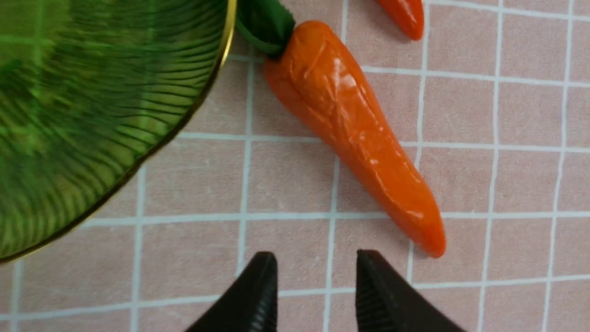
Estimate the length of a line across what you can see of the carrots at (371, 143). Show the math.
Actual size: about 12.3 cm
Edge pixels: (287, 44), (443, 228)
Size in pixels = sqrt((443 - 287)^2 + (228 - 44)^2) = 241 px
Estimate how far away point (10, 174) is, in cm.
17.3
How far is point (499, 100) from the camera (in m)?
0.248
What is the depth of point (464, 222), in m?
0.246
